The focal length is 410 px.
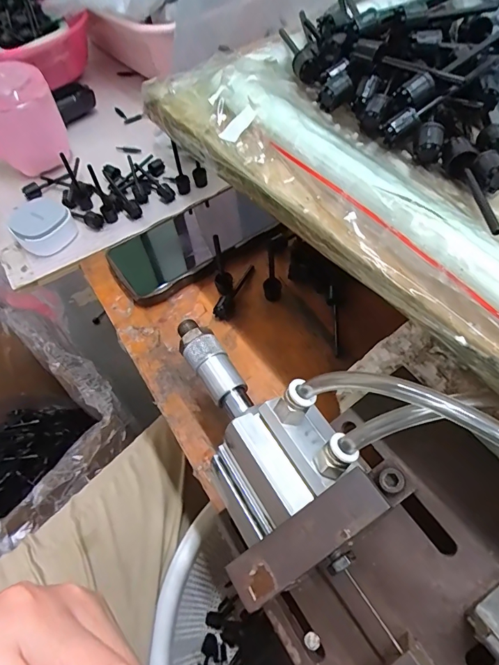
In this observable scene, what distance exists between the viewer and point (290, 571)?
16.3cm

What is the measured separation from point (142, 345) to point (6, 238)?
0.20 metres

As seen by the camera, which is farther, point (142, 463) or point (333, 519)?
point (142, 463)

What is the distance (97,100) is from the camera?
1.766 feet

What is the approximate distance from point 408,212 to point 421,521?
0.515ft

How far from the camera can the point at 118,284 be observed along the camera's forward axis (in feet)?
1.22

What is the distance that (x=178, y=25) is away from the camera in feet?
1.51

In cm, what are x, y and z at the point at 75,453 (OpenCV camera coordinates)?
(-23.6, 16.4, 56.1)

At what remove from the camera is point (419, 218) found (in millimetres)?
176

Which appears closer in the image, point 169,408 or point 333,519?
point 333,519

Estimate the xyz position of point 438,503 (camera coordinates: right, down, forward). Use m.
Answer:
(0.099, 0.090, 0.216)

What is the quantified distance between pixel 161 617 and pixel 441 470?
12.32 inches

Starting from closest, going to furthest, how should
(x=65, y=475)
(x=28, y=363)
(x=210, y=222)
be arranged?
(x=210, y=222)
(x=65, y=475)
(x=28, y=363)

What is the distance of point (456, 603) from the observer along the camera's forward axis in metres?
0.20

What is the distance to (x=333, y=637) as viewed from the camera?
209mm

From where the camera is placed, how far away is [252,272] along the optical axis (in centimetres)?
37.5

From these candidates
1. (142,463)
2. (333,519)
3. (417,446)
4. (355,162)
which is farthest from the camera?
(142,463)

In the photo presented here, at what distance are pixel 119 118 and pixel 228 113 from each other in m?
0.36

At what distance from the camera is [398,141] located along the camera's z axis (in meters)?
0.22

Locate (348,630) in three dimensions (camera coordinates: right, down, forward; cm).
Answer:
(5.0, 15.0, 20.7)

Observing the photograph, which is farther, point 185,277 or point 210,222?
point 210,222

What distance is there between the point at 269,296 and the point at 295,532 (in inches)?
8.54

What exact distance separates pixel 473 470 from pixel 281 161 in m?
0.20
